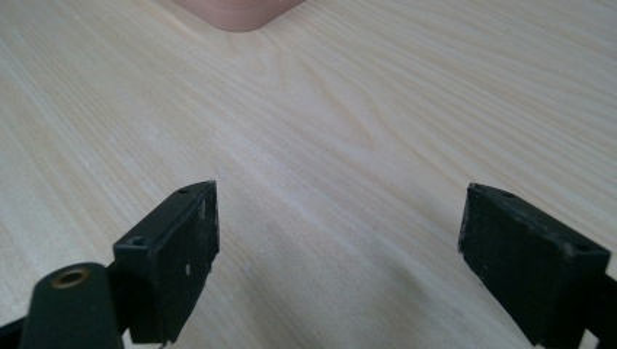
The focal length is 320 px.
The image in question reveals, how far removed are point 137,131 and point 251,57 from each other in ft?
0.236

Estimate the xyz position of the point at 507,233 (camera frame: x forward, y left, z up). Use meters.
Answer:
(0.075, -0.047, -0.014)

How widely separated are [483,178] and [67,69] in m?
0.213

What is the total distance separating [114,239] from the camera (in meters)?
0.119

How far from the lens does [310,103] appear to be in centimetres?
16.0

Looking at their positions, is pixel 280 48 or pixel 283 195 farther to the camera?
pixel 280 48

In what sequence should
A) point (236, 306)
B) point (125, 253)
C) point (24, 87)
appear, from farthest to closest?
point (24, 87), point (236, 306), point (125, 253)

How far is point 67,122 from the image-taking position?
0.476ft

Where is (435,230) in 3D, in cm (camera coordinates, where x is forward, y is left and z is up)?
(12.8, -5.2, -2.3)

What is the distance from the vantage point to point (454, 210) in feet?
0.438

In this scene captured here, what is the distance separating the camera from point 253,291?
112 millimetres

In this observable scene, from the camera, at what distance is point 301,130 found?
0.495 feet

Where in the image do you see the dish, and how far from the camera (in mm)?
(233, 15), 181 mm

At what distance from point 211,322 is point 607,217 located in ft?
0.548

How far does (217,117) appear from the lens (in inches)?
5.99

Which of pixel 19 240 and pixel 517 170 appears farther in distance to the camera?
pixel 517 170

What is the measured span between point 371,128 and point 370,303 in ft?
0.263

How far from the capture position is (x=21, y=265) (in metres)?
0.112
